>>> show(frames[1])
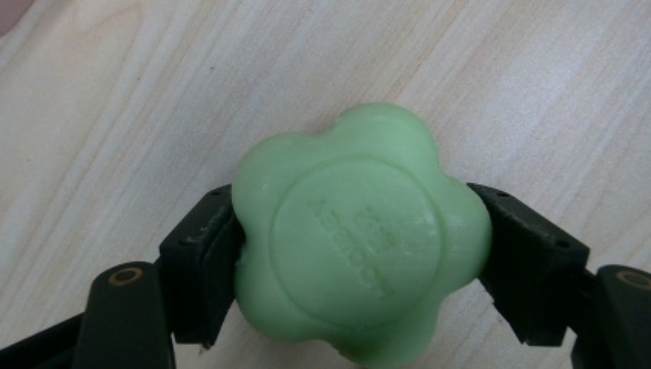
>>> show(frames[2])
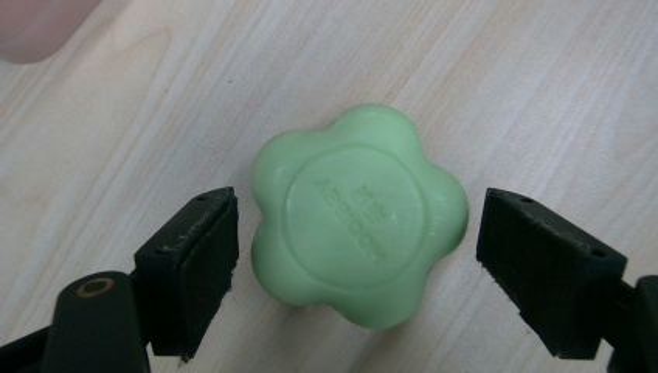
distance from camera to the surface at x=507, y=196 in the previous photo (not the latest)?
roughly 4.1 in
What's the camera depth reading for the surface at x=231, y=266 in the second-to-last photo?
roughly 3.1 in
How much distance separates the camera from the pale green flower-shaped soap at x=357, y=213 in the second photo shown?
roughly 3.5 in
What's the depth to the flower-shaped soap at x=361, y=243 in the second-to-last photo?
roughly 2.8 in
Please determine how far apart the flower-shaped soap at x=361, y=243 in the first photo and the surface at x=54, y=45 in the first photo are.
roughly 4.8 in
